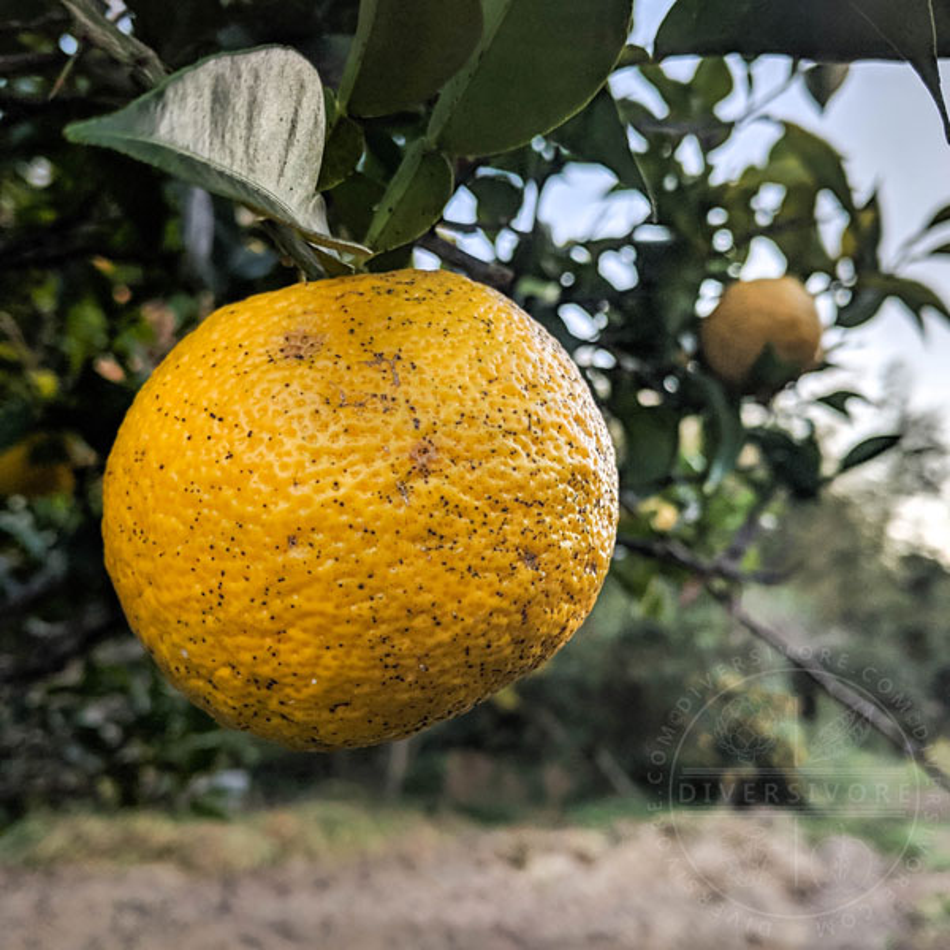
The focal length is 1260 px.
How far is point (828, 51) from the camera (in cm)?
19.0
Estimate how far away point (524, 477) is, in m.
0.194
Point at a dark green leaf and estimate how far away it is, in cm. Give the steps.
Pixel: (235, 135)
Edges: (70, 125), (320, 160)
Apparent span = √((320 − 70)² + (160 − 125)²) = 252 px
Actual span ≈ 3.4 cm
Distance from the camera = focal length × actual span ÷ apparent span = 1260 × 3.4 ÷ 252 = 17.0 cm
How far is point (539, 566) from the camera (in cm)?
19.5
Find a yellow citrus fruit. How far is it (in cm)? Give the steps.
Pixel: (360, 509)
Edges: (117, 589), (602, 423)
Apparent span = √((602 − 117)² + (589 − 423)²) = 513 px
Actual span ≈ 7.8 cm
Distance from the camera = focal length × actual span ÷ apparent span = 1260 × 7.8 ÷ 513 = 19.2 cm
